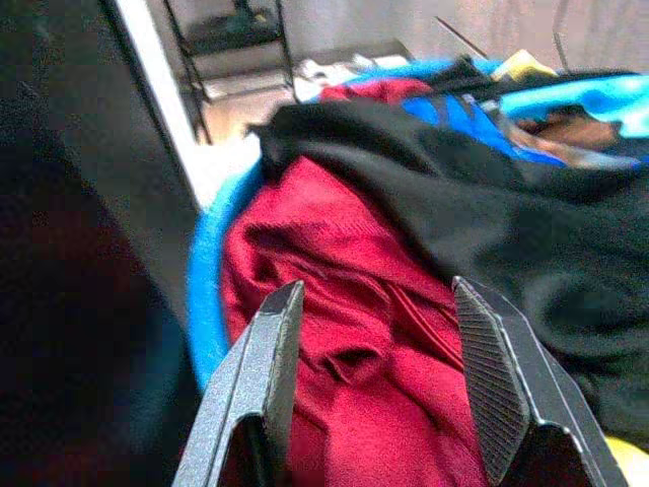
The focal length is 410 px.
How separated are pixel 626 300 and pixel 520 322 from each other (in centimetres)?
11.0

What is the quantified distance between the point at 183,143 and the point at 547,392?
1078mm

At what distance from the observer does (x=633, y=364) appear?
0.504 feet

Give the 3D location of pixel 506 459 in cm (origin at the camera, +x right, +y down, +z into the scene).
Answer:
(3.1, 3.8, 7.2)

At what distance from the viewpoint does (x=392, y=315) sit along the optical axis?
0.16 m

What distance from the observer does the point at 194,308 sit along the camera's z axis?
0.592 ft

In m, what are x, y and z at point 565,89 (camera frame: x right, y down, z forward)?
(0.145, -0.094, 0.255)

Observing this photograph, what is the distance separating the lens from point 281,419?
3.08 inches

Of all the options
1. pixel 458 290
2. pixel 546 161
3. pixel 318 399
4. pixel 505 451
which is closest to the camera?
pixel 505 451

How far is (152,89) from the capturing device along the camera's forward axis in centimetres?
90.7

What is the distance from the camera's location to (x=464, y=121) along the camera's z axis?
226 mm

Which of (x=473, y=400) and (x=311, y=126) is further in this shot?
(x=311, y=126)

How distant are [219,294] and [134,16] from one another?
3.019 feet

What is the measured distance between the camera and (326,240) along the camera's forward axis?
16.9cm

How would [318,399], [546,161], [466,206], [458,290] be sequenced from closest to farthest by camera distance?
[458,290] < [318,399] < [466,206] < [546,161]

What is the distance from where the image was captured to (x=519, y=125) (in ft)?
0.83

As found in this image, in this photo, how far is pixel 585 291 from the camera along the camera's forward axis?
159 millimetres

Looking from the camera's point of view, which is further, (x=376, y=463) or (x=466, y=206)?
(x=466, y=206)

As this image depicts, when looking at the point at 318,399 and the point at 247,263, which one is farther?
the point at 247,263

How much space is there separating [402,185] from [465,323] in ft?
0.29

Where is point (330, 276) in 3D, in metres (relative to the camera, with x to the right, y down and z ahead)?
(0.000, 0.014, 0.167)

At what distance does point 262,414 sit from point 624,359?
5.88 inches
